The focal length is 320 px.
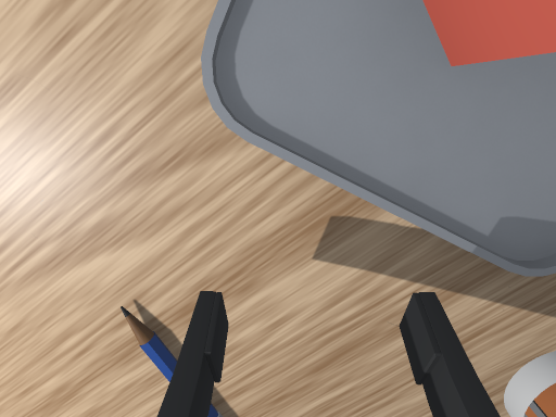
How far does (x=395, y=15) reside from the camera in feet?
0.384

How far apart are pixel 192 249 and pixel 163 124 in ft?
0.187

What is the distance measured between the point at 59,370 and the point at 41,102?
0.140 metres

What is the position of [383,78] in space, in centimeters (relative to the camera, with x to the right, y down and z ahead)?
(4.0, -5.0, 12.4)

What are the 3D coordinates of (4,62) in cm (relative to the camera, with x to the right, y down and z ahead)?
(-10.4, -5.6, 12.4)

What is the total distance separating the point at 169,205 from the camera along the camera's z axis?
0.473ft

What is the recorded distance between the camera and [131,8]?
11.8 cm

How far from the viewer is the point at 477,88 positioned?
0.413 ft

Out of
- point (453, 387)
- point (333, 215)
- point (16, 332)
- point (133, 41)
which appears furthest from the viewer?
point (16, 332)

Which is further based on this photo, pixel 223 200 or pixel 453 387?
pixel 223 200

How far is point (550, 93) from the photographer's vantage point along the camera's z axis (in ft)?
0.416

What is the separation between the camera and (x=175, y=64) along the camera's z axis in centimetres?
12.5

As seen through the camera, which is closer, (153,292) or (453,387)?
(453,387)

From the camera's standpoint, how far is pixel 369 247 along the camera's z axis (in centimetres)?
15.2

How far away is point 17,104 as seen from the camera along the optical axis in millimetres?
129

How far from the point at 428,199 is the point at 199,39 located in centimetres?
11.3

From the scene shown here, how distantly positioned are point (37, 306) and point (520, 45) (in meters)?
0.219
